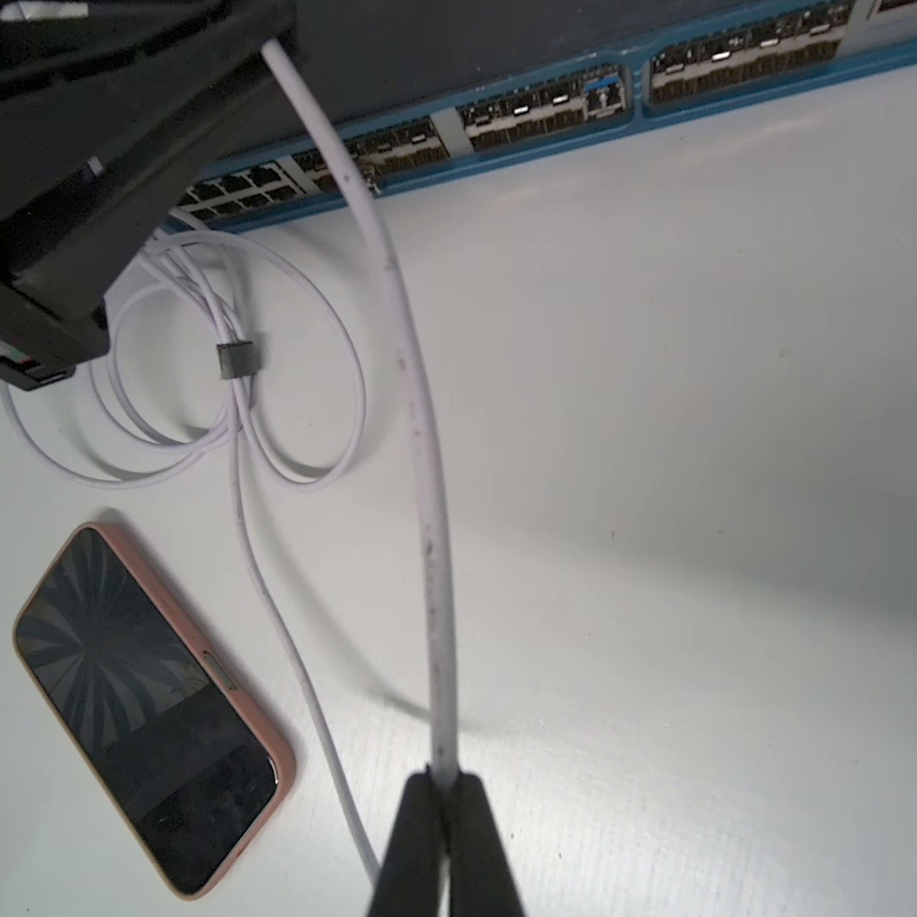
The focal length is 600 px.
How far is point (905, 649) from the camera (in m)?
0.184
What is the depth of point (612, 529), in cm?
21.6
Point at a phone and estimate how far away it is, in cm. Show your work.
Location: (189, 753)
Opposite edges: (58, 556), (246, 843)
Size in the image = sqrt((246 - 58)^2 + (843 - 556)^2) = 343 px
True size ≈ 15.1 cm
Distance from the camera = focal length * true size / size in the image = 600 * 15.1 / 343 = 26.4 cm
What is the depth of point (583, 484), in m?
0.221
